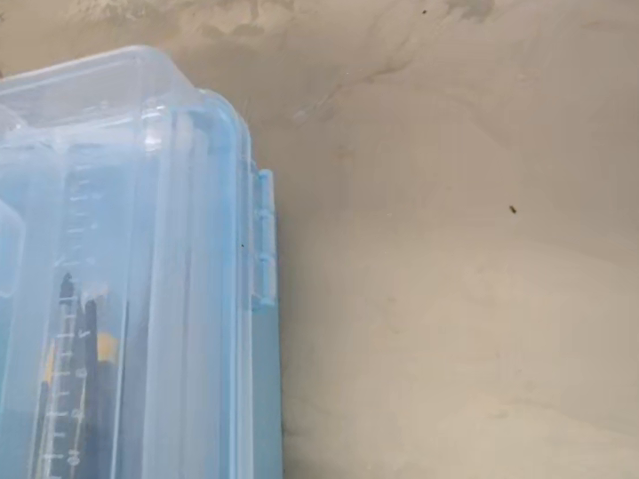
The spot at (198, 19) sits 14.0 inches from the camera.
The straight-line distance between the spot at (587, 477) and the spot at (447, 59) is 7.0 inches.
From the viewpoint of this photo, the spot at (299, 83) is 12.8 inches away.
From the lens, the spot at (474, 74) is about 12.0 inches away.
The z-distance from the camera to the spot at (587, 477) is 9.7 inches.
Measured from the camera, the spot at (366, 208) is 11.6 inches away.
